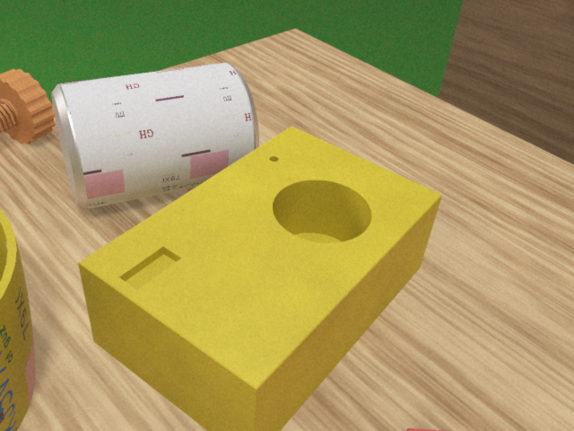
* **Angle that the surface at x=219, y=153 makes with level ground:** 86°
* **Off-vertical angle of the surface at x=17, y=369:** 5°
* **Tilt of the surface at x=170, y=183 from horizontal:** 67°
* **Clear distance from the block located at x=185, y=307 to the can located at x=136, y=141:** 14 mm
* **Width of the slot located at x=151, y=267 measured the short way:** 11 mm
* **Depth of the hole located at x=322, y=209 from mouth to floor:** 37 mm
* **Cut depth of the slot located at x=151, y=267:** 5 mm
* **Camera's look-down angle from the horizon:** 39°
